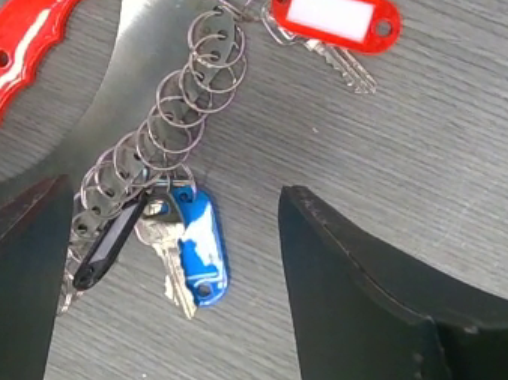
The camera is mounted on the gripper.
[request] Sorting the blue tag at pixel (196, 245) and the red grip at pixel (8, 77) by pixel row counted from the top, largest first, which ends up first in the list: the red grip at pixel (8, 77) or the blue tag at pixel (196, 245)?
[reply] The blue tag
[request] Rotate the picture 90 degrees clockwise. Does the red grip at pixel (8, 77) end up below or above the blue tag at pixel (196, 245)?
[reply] Above
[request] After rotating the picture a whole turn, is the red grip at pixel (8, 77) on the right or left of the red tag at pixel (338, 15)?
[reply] Left
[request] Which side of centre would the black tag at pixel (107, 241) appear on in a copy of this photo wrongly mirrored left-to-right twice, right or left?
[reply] Left
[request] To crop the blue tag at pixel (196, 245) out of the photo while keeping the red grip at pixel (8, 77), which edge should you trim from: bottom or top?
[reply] Bottom
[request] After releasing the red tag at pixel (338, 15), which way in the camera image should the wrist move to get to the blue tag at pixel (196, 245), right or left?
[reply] Left
